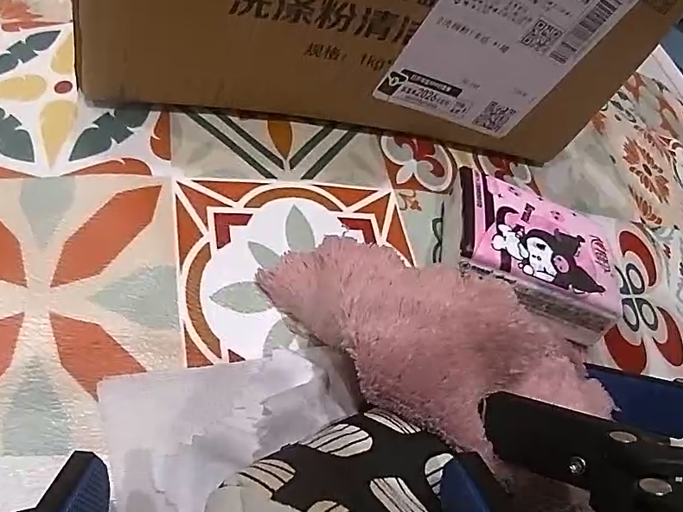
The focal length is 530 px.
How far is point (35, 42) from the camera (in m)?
0.20
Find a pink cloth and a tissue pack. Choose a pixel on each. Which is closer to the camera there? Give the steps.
Pink cloth: pixel (411, 330), depth ≈ 12.4 cm
Tissue pack: pixel (541, 252), depth ≈ 16.7 cm
Comparison: 12.4 < 16.7
Answer: pink cloth
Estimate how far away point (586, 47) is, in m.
0.17
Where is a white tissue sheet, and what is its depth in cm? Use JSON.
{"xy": [178, 451], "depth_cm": 14.4}
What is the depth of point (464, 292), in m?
0.12
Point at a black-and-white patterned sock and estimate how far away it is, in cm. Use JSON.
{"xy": [334, 511], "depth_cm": 9.6}
